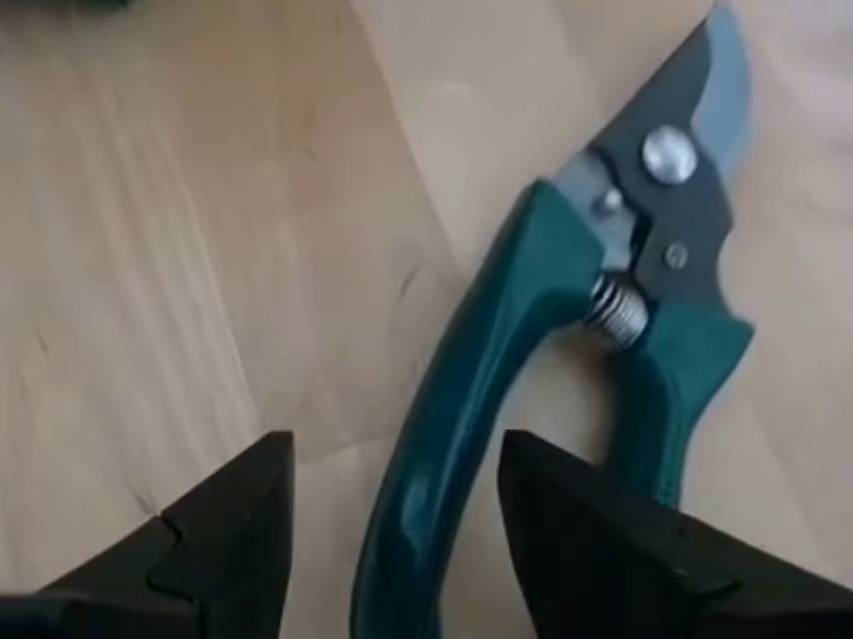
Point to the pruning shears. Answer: (548,271)
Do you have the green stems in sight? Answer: no
